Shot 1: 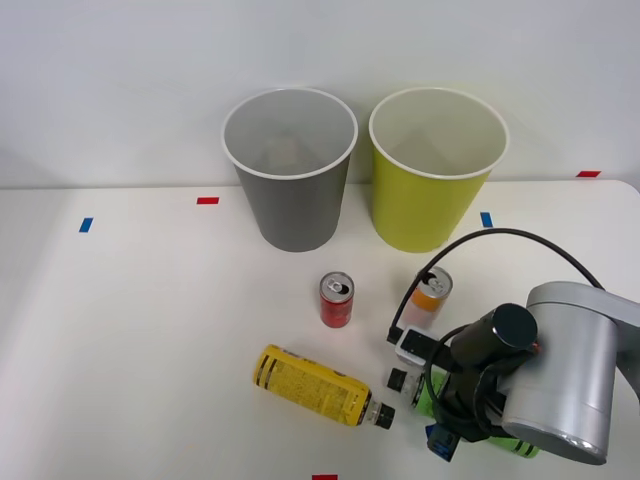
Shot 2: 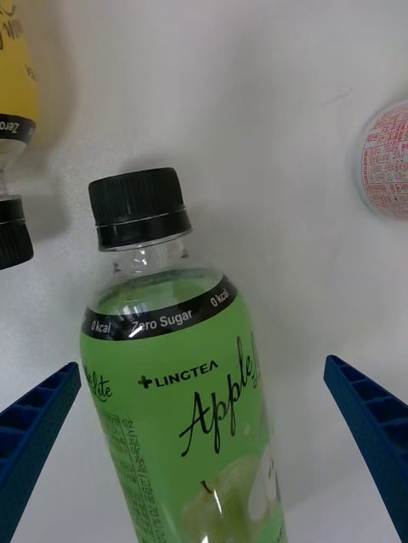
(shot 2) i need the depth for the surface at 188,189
14.6 cm
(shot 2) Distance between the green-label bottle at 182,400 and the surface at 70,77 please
12.8 cm
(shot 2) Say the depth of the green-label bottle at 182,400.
9.8 cm
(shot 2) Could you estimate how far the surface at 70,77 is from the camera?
13.1 cm
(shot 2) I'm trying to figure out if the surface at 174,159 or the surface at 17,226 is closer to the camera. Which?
The surface at 17,226
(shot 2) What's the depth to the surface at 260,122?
14.2 cm
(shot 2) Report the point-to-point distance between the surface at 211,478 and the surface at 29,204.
12.6 cm
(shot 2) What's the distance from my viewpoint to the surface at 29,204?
14.0 cm
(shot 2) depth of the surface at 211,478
10.6 cm
